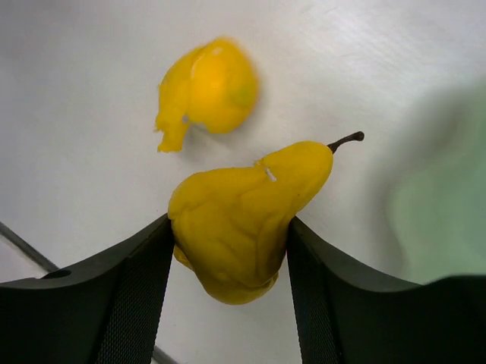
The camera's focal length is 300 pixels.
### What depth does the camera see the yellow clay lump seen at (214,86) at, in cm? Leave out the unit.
19.4

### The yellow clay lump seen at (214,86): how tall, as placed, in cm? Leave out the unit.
5.8

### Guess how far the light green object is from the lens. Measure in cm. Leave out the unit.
22.8

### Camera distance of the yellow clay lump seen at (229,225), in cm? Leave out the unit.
12.3

